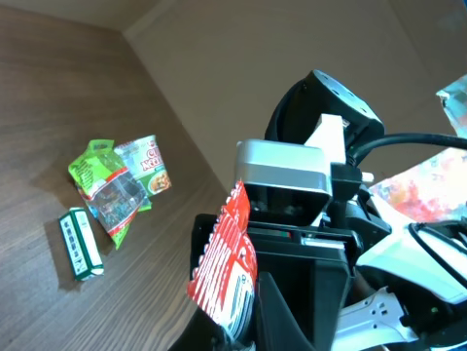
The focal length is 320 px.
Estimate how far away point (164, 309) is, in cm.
54.6
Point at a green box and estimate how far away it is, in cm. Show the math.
Position in the image: (87, 266)
Edges: (69, 211), (91, 277)
Span in the image = sqrt((91 - 69)^2 + (277 - 211)^2) = 70 px
Actual span: about 9.8 cm
Distance from the camera = focal length * actual span / span in the image = 320 * 9.8 / 70 = 44.8 cm
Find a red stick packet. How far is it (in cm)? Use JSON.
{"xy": [221, 286], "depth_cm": 7.7}
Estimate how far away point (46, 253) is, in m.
0.415
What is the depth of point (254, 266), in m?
0.094
